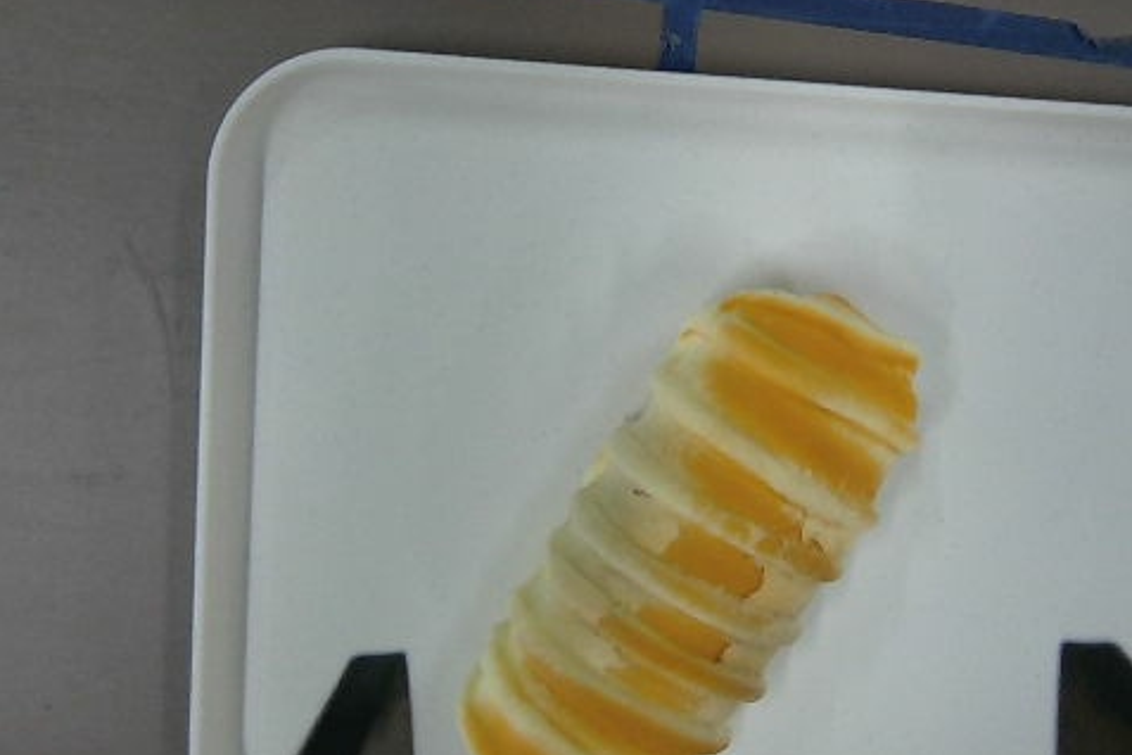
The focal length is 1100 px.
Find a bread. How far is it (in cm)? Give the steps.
Position in the image: (727, 499)
Opposite edges: (581, 490), (798, 630)
Apparent span = sqrt((798 - 581)**2 + (630 - 490)**2) = 258 px
Physical span ~ 6.4 cm
Depth = focal length * physical span / apparent span = 1100 * 6.4 / 258 = 27.3 cm
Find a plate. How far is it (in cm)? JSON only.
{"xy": [463, 250], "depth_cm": 29.1}
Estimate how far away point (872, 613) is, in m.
0.307
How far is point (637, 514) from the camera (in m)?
0.264
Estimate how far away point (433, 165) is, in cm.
28.8
